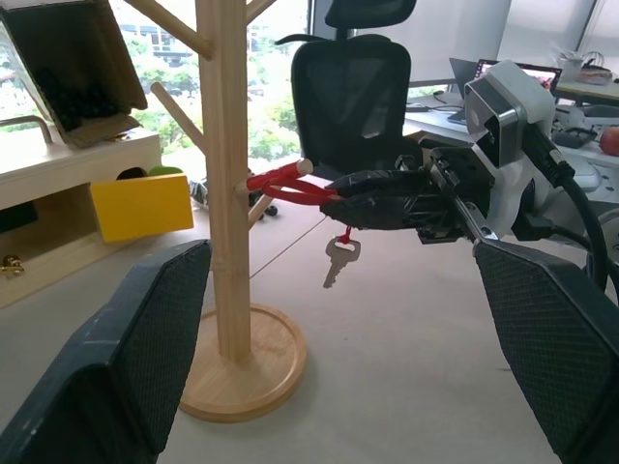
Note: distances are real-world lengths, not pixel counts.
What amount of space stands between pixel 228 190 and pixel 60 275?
11.87 inches

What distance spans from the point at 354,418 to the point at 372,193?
18.0cm

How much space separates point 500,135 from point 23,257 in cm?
49.8

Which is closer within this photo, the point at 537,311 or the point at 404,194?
the point at 537,311

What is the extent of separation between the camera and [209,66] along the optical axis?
208mm

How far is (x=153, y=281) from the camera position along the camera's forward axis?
71 millimetres

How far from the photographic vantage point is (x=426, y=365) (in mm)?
345

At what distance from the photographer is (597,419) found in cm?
6.1

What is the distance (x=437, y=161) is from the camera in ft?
0.770

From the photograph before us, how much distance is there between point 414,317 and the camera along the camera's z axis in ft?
1.316

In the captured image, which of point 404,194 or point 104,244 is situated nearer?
point 404,194

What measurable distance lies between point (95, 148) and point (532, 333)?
461 mm

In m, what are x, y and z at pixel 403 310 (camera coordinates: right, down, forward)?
(0.102, 0.083, 0.409)

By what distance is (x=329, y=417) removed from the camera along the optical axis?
294 mm

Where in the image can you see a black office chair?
[363, 87]

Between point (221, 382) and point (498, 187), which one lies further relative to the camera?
point (221, 382)

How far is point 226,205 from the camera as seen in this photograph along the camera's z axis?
0.246 meters

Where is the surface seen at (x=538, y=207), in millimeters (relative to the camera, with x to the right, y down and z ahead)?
(154, -18, 254)
